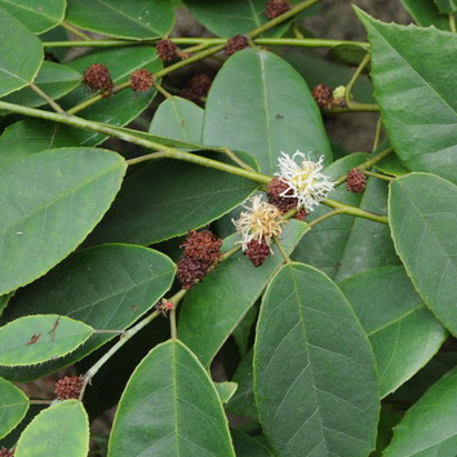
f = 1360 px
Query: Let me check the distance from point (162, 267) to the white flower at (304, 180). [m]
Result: 0.047m
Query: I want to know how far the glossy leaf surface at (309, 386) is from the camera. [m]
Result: 0.374m
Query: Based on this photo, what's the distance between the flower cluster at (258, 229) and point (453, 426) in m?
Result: 0.078m
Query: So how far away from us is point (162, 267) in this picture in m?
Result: 0.385m
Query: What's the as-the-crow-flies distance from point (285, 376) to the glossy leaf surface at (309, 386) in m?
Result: 0.007m
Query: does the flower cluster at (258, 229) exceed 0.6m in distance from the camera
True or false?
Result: false
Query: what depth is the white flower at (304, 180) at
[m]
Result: 0.388m
